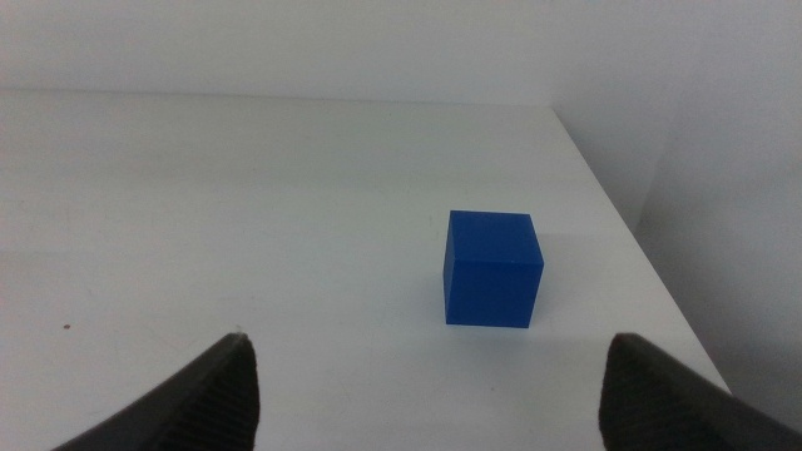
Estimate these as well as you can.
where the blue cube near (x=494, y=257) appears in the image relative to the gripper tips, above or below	above
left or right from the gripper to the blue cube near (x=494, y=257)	right
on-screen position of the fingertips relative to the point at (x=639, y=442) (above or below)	above
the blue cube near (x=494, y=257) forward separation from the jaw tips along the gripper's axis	7.2 in
